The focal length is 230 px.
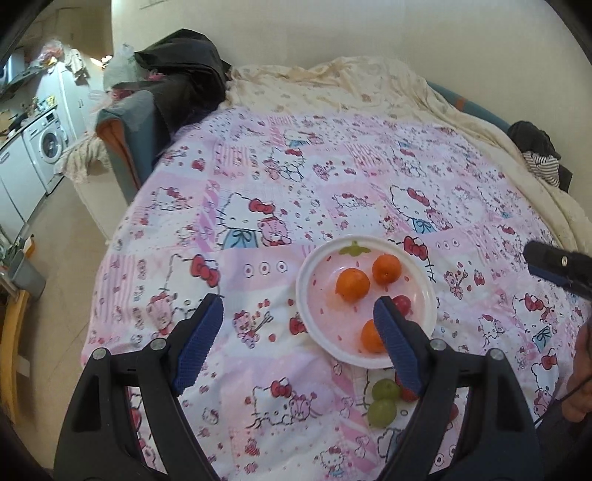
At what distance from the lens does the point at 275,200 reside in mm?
397

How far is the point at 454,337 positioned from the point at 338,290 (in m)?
0.19

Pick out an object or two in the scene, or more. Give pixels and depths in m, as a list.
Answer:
- pink cartoon-cat print sheet (296, 178): 0.454 m

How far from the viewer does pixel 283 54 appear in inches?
45.00

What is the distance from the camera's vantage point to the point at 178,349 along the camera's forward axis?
0.220ft

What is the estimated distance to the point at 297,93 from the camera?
0.97 m

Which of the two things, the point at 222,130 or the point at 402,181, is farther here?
the point at 222,130

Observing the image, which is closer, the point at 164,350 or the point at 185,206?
the point at 164,350

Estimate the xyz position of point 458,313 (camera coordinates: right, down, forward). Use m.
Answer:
(0.242, 0.115, 0.267)

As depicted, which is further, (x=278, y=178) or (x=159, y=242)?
(x=278, y=178)

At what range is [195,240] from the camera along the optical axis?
296 mm

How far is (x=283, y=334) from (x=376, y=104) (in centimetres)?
115.8

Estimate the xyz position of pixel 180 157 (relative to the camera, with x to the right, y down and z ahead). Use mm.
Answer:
(-230, -157, 384)

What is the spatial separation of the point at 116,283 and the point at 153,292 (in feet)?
0.23

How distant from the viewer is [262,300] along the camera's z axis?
10.92 inches

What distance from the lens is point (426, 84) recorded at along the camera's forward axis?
101.6 cm

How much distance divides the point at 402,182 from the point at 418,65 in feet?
4.69

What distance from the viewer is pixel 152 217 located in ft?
1.00
